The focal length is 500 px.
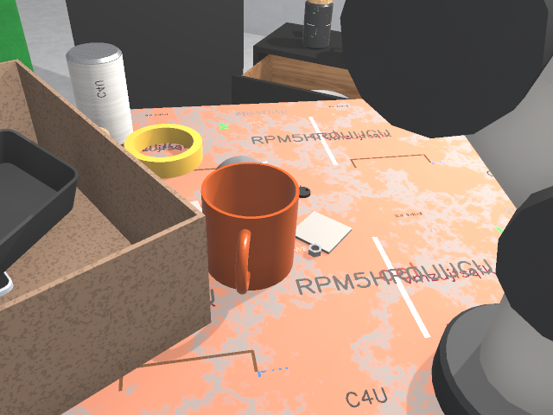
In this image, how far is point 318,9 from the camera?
4.702 feet

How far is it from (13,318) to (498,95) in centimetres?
29.6

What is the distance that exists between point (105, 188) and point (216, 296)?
16.1 centimetres

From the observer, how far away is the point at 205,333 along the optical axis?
1.417 ft

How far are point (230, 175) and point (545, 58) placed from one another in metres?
0.315

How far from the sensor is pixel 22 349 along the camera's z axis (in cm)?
31.5

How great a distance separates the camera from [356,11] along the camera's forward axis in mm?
267

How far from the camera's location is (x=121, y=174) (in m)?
0.458

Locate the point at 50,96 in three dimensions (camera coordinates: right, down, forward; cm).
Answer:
(-24.0, -11.8, 53.2)

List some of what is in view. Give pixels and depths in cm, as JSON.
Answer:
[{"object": "can", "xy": [101, 87], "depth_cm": 61.2}, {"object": "tile", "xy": [321, 232], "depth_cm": 54.2}, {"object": "mug", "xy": [261, 233], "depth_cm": 43.3}]

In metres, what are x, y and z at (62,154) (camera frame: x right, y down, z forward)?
(-0.249, -0.062, 0.582)

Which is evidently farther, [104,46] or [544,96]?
[104,46]

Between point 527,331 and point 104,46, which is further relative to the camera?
point 104,46

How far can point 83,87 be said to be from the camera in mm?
611

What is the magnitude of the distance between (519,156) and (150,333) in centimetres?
28.9

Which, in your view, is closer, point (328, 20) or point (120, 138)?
point (120, 138)

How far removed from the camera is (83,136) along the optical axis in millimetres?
500

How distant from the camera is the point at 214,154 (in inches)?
26.27
